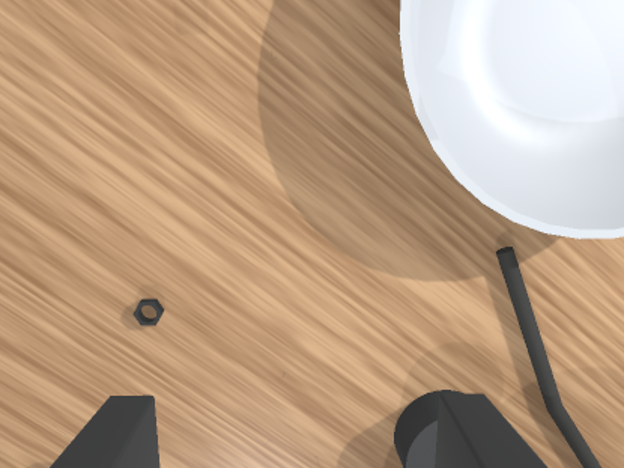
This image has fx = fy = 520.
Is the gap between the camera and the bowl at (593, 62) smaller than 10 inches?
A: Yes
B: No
A: Yes

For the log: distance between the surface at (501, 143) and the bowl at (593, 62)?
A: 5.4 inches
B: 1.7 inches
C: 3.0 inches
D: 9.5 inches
B: 1.7 inches

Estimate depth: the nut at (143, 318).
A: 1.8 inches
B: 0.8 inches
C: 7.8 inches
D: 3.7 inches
C: 7.8 inches

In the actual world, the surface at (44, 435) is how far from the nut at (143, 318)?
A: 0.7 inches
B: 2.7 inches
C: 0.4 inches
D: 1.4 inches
B: 2.7 inches

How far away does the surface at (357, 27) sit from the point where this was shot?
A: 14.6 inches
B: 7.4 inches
B: 7.4 inches

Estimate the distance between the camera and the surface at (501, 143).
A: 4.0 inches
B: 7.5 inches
B: 7.5 inches

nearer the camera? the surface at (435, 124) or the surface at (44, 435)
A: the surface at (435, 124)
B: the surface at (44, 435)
A: the surface at (435, 124)

